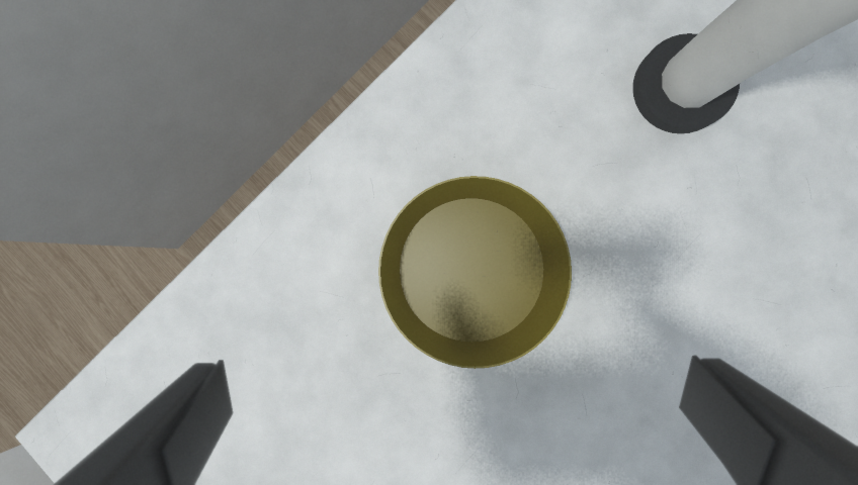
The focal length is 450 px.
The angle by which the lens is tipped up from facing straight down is 4 deg.
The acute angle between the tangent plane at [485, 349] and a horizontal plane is 86 deg.
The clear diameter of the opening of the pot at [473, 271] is 15 centimetres.
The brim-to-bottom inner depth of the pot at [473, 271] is 8 centimetres.
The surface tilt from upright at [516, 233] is 90 deg.
